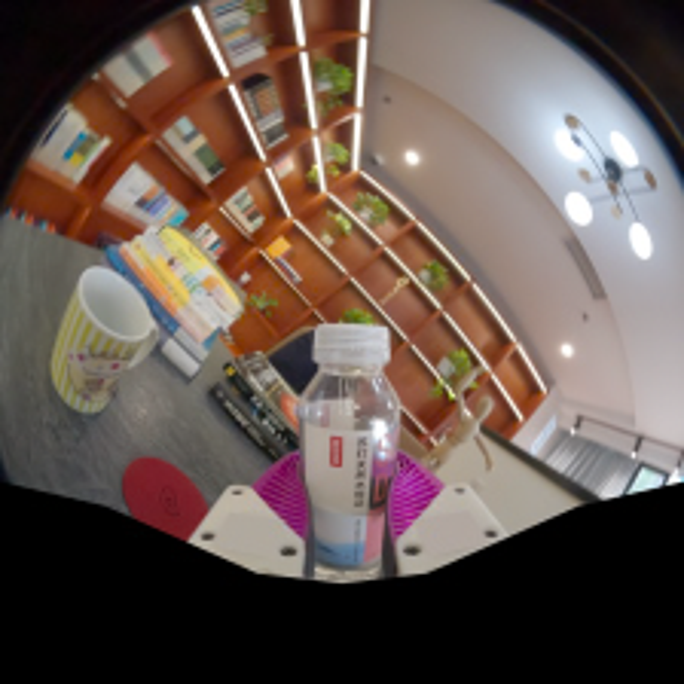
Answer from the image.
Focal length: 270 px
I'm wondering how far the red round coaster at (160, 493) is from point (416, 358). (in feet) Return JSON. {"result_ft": 8.2}
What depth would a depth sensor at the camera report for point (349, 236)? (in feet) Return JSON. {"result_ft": 8.3}
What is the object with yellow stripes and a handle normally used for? Drinking hot or cold drinks
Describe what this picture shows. A gripper holds a clear plastic bottle with a white cap near a grey table with a striped mug, books and a red coaster, with lit wooden bookshelves behind.
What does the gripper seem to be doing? Picking up or moving a bottle
